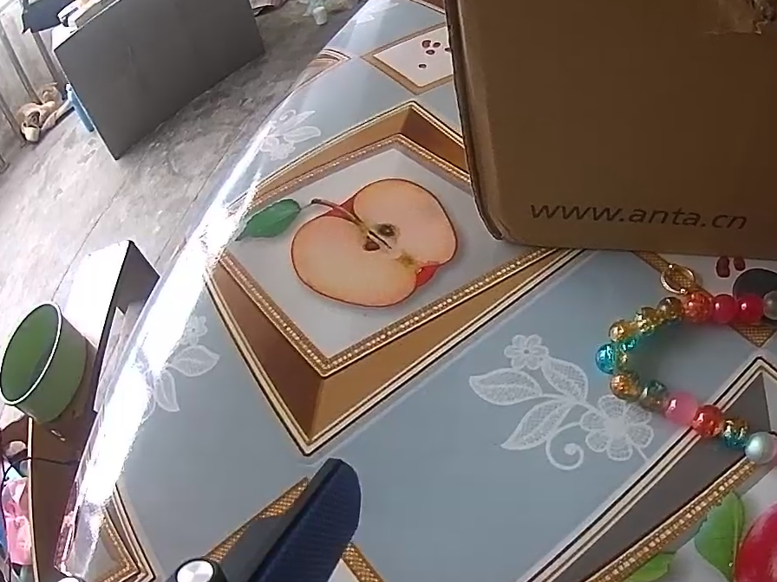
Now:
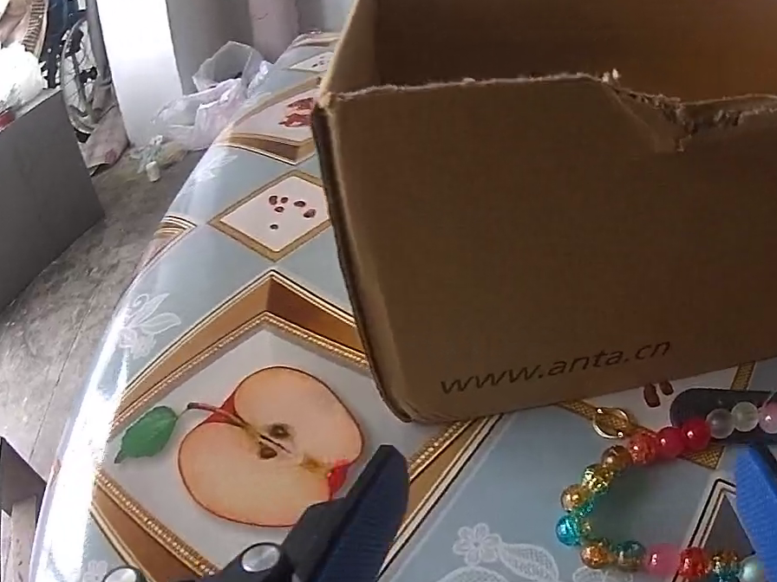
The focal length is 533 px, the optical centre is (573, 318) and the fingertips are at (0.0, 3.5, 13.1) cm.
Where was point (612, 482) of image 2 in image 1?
[659, 328]
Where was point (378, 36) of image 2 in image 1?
out of view
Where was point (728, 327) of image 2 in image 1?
out of view
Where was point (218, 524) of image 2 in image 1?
[314, 298]
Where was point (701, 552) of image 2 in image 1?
[718, 412]
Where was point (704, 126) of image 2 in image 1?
out of view
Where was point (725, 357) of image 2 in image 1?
out of view
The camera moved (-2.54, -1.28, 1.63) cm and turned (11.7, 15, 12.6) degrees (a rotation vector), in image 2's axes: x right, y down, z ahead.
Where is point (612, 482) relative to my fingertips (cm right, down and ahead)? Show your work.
Same point in image 1: (659, 328)
Lens distortion: small
Corrected for the turn = (659, 328) rotated by (-11.7, -15, -12.6) degrees = (532, 434)
Disparity in x = 532 - 612 = -80 px
Pixels from centre = 532 - 573 = -41 px
Depth = (focal length * move right - pixels from centre * move ahead) / disparity = (533 * (-2.54) - (-41) * 1.63) / (-80) = (-1353.82 - (-66.83)) / (-80) = -1286.99 / (-80) = 16.1 cm
Right of the camera ~ 1.2 cm
Down from the camera ~ 5.1 cm
Offset = (right, down, depth) - fingertips = (1.2, 5.1, 16.1) - (0.0, 3.5, 13.1) = (1.2, 1.6, 3.0) cm
Is that point where the fingertips would close? no
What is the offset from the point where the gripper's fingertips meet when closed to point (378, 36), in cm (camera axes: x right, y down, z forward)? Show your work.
Same point in image 1: out of view, so can't triangulate
Depth by eye ~ 26.0 cm
Right of the camera ~ -11.1 cm
Down from the camera ~ -16.2 cm
Offset = (right, down, depth) - fingertips = (-11.1, -16.2, 26.0) - (0.0, 3.5, 13.1) = (-11.1, -19.7, 12.9) cm
Is that point where the fingertips would close? no
